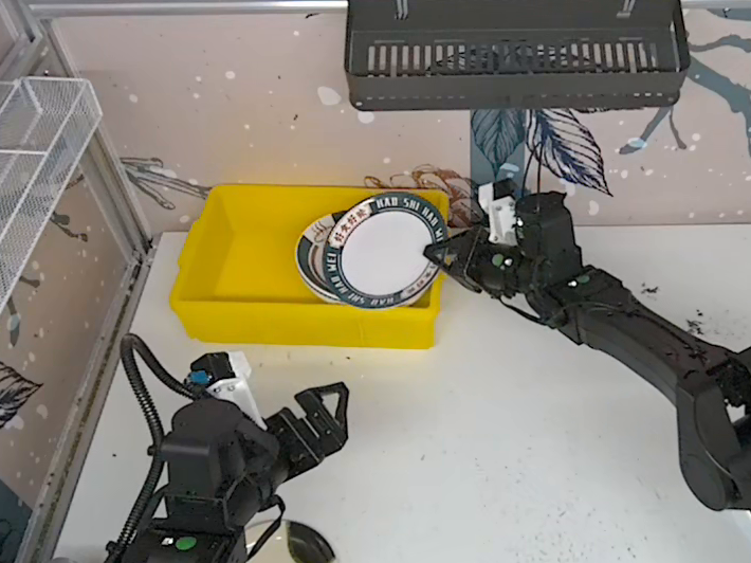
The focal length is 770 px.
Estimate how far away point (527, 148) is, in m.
1.191
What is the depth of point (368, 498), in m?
0.963
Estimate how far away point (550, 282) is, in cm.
89.2
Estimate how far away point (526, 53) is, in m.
1.100
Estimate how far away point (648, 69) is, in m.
0.964
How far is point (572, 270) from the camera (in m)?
0.900
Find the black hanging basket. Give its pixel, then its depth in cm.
(403, 51), 97.2 cm
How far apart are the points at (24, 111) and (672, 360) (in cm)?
82.1
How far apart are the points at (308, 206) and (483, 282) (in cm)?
38.1
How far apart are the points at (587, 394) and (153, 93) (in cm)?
74.4
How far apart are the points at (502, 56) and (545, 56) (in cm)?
6.0
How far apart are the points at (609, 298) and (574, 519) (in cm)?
28.9
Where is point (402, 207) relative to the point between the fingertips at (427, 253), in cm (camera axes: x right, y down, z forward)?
-3.9, -6.8, 5.6
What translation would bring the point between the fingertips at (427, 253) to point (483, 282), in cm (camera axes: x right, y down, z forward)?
7.4, 4.0, -6.8
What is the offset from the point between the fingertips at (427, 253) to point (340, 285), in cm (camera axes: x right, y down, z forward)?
-12.1, 4.2, 1.8
